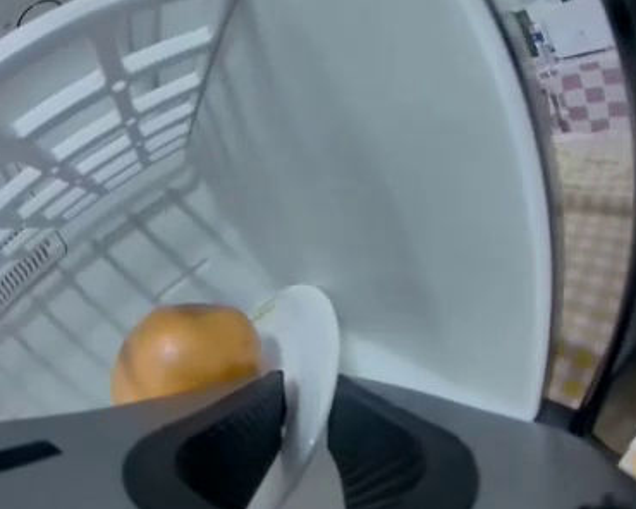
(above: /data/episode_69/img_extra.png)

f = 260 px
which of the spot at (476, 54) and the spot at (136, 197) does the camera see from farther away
The spot at (136, 197)
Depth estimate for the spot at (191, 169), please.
18.7 cm
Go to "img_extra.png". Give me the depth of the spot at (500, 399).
8.1 cm
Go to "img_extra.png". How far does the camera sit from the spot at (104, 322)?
16.7 cm
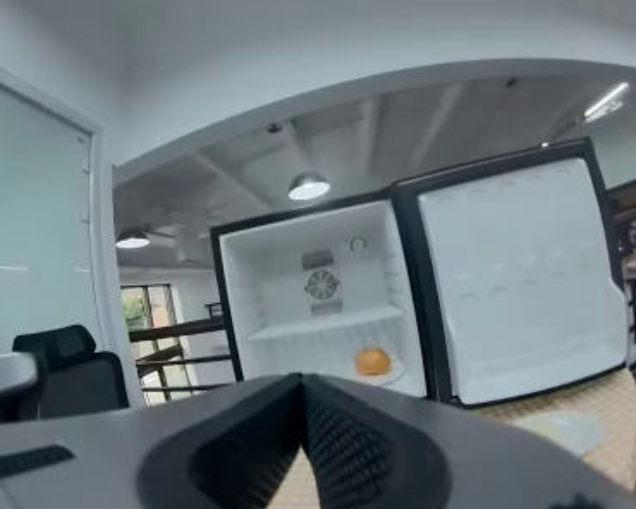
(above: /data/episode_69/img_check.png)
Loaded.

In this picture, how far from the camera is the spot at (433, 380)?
46.5 cm
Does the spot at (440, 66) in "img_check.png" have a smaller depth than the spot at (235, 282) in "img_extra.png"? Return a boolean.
False
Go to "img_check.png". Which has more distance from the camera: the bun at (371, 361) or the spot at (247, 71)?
The spot at (247, 71)
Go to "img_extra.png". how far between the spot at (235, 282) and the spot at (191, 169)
10.1 cm
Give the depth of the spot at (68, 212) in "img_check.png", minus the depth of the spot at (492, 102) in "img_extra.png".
111.0 cm
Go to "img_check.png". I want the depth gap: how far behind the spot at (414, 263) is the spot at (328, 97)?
98.7 cm
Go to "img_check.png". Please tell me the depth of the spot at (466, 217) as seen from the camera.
43.6 cm
